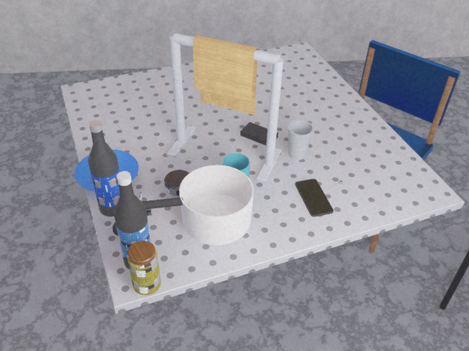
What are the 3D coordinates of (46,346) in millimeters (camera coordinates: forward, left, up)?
(2115, 781, -711)

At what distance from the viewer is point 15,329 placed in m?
2.169

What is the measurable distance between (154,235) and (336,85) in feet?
3.215

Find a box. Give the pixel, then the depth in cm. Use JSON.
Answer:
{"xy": [256, 133], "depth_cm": 170.3}

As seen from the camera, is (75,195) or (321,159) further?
(75,195)

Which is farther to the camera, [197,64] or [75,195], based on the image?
[75,195]

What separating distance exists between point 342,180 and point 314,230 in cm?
22.4

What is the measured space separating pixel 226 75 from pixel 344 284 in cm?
133.7

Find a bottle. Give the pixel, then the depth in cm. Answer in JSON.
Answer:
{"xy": [103, 170], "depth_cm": 132.5}

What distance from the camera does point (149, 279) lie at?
1211 millimetres

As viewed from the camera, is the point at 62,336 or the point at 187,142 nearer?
the point at 187,142

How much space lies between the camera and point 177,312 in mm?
2243

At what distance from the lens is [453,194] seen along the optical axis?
1.537 metres

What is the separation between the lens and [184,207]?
4.384 feet

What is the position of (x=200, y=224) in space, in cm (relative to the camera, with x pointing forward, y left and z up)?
(132.7, 8.9, -12.7)

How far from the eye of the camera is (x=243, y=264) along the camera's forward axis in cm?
133.0

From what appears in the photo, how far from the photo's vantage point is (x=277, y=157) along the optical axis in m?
1.632

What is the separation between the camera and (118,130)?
1.734 m

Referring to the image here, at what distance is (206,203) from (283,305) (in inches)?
38.89
